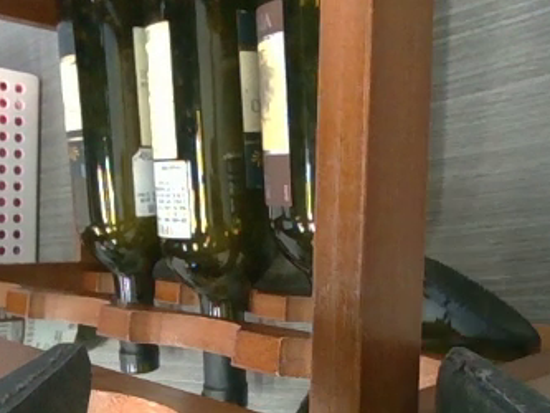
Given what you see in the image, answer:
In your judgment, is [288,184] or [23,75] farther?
[23,75]

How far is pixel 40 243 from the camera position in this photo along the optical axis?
2.227 ft

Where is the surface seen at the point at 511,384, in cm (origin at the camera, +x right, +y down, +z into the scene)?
(3.8, 2.9, 11.4)

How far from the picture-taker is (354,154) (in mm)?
130

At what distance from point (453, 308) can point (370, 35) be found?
0.183 meters

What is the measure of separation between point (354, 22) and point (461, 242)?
0.896 feet

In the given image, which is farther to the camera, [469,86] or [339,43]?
[469,86]

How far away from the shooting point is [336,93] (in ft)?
0.436

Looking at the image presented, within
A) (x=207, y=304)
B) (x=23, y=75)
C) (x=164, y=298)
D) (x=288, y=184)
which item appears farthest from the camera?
(x=23, y=75)

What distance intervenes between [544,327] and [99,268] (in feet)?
1.122

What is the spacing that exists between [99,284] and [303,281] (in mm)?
189

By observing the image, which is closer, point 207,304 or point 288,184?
point 288,184

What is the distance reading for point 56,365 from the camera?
12.6 centimetres

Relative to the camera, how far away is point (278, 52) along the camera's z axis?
36.2cm

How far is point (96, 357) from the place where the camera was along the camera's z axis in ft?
1.992

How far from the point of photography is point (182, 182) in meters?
0.422

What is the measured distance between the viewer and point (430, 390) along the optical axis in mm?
154

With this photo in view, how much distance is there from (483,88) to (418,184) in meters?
0.260

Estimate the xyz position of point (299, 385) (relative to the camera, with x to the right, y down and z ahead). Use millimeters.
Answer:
(16, 117, 458)

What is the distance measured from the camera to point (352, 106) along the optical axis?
0.130m

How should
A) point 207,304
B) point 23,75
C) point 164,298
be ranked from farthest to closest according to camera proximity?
point 23,75
point 164,298
point 207,304

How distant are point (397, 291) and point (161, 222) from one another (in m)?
0.319

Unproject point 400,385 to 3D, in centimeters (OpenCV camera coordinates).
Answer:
(2.4, 3.5, 13.7)
